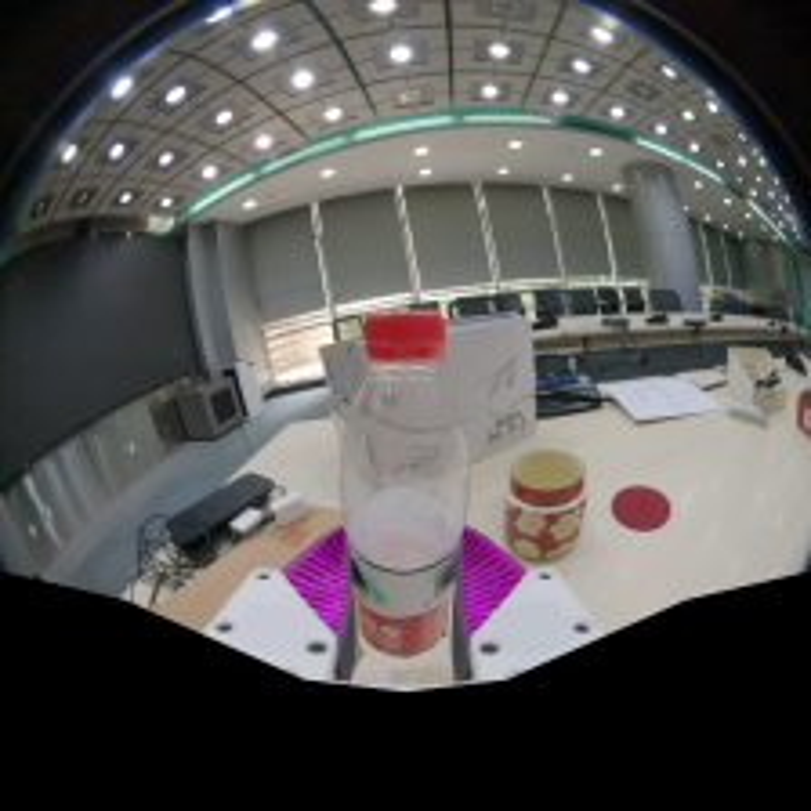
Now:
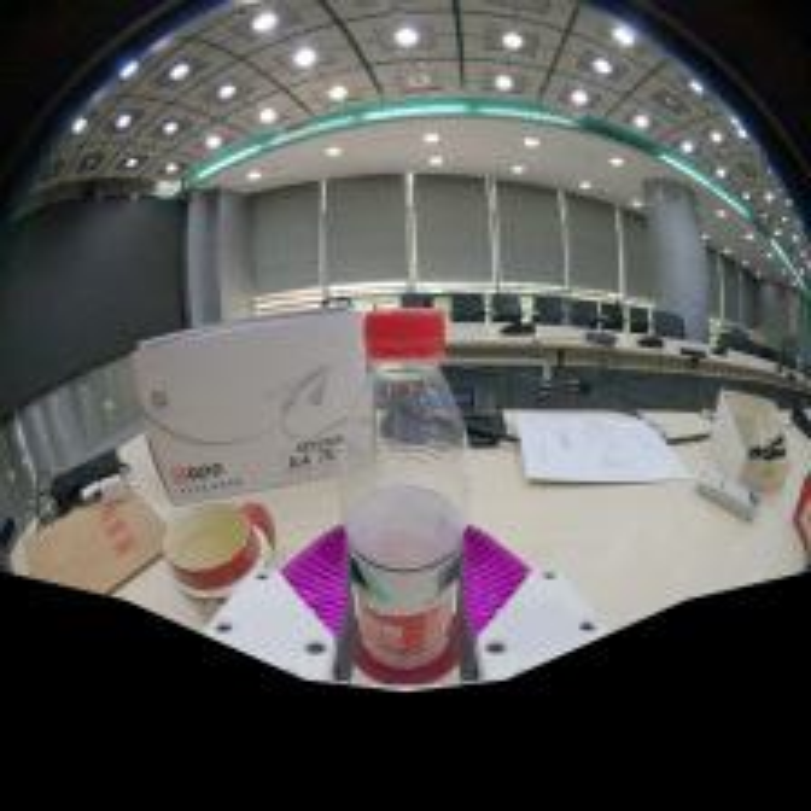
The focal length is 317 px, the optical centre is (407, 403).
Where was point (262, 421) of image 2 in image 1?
[475, 404]
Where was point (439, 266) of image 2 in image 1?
[441, 273]
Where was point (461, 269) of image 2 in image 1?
[462, 274]
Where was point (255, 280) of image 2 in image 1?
[261, 309]
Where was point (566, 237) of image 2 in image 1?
[555, 230]
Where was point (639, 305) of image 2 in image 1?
[631, 285]
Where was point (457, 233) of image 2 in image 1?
[453, 240]
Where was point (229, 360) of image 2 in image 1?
[455, 354]
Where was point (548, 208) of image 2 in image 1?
[534, 204]
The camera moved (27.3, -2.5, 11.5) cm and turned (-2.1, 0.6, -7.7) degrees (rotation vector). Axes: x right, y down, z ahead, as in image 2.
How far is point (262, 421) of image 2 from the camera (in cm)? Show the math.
Same point in image 1: (475, 404)
Lens distortion: too large to triangulate
Depth ≈ 35.6 cm
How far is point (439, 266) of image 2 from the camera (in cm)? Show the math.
Same point in image 1: (441, 273)
Lens distortion: too large to triangulate
Depth ≈ 468.0 cm
